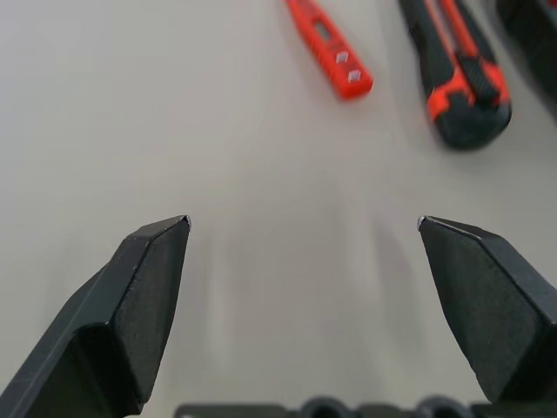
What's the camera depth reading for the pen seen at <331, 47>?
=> about 17.7 cm
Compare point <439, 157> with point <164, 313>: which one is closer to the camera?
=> point <164, 313>
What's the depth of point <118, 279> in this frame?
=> about 6.4 cm
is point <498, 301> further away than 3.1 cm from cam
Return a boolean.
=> true
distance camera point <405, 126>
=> about 17.4 cm
